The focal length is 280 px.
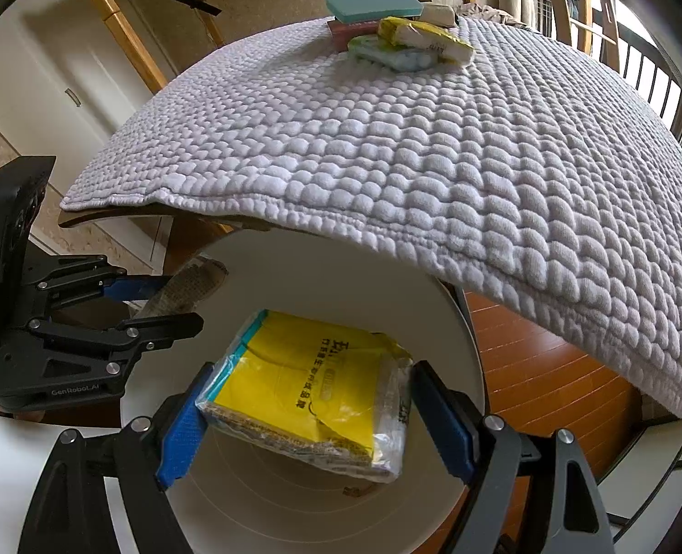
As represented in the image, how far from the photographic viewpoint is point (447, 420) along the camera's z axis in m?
0.075

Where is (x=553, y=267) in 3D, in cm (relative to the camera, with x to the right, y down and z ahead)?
(5.9, -0.4, 6.1)

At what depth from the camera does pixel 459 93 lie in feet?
0.358

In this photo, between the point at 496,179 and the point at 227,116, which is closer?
the point at 496,179

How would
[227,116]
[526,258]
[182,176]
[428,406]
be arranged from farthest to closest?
1. [227,116]
2. [182,176]
3. [428,406]
4. [526,258]

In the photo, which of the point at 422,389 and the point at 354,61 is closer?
the point at 422,389

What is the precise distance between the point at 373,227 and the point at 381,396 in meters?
0.054

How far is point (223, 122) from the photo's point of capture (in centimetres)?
14.0

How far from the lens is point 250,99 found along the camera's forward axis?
14.8cm

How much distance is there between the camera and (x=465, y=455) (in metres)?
0.062

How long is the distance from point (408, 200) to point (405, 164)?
0.057 ft

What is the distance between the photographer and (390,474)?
0.072m

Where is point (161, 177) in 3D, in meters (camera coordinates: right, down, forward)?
(-0.098, -0.058, 0.126)

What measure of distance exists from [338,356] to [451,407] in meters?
0.044

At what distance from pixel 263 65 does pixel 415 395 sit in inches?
10.54

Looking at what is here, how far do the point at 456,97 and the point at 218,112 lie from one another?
145 mm

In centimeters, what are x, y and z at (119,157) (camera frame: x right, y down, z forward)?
(-19.9, -11.5, 18.0)

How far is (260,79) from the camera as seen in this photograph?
0.168 metres

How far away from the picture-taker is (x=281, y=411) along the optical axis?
0.080 metres

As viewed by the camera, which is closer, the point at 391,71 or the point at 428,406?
the point at 428,406

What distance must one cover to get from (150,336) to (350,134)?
13.4 centimetres

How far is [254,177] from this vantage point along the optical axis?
10.2 cm

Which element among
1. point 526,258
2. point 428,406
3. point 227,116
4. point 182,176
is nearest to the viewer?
point 526,258
